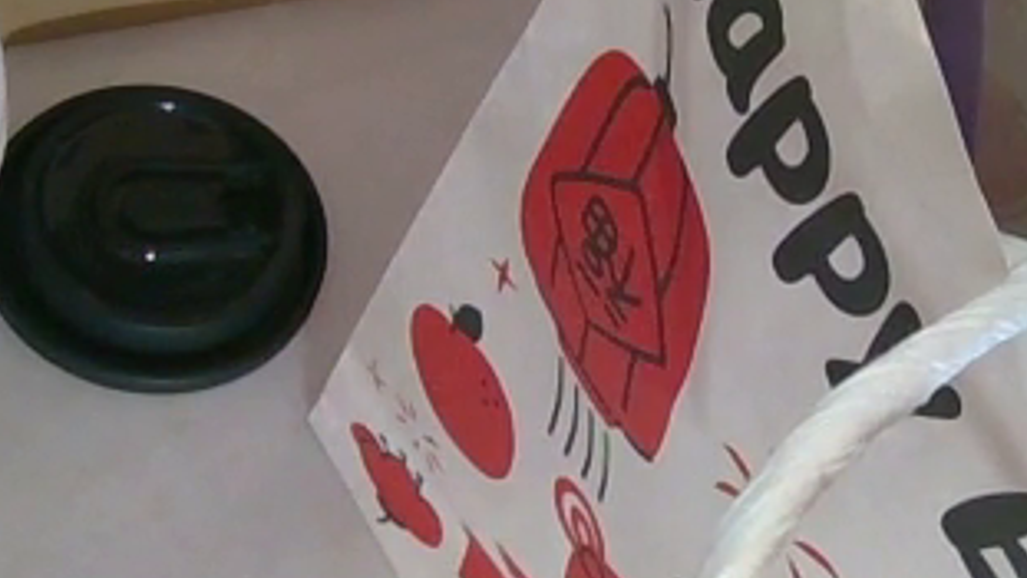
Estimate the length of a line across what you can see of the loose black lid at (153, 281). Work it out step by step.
Real span ≈ 8.4 cm
Opposite edges: (153, 87), (153, 391)
Span in the image = 391 - 87 = 304 px
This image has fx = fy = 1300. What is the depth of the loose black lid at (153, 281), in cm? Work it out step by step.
Distance = focal length × real span / span in the image = 1300 × 8.4 / 304 = 35.9 cm
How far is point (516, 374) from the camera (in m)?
0.23
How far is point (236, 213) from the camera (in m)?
0.34
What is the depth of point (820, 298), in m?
0.15
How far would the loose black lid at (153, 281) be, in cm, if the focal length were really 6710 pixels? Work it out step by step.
Distance = focal length × real span / span in the image = 6710 × 8.4 / 304 = 185.4 cm
